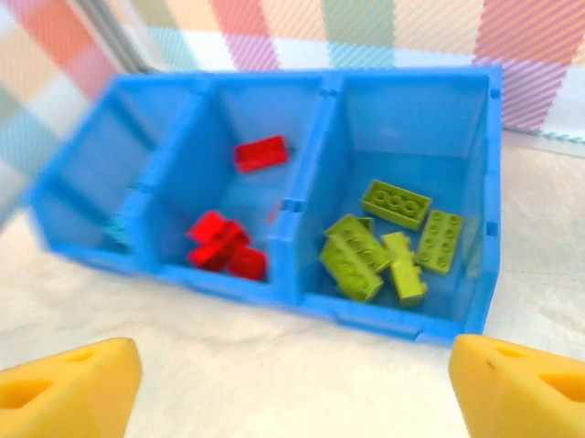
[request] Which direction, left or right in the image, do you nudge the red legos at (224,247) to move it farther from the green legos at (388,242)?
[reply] Left.
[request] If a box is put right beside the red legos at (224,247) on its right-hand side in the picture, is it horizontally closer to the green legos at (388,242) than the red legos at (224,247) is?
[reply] Yes.
